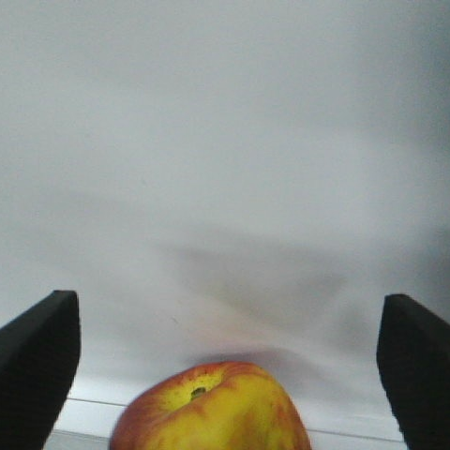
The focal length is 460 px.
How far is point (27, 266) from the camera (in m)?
0.201
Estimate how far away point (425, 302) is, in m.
0.162
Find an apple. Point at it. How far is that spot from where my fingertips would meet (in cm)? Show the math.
Where the fingertips would meet: pixel (232, 326), depth ≈ 12.0 cm
Apple: pixel (227, 405), depth ≈ 16.5 cm
Ahead = object depth - fingertip depth = 16.5 - 12.0 = 4.5 cm
Right of the fingertips ≈ -0.2 cm
Down from the fingertips ≈ 3.9 cm
Straight-line distance = √(ahead² + right² + down²) = √(4.5² + (-0.2)² + 3.9²) = 6.0 cm
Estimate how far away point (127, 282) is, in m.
0.194
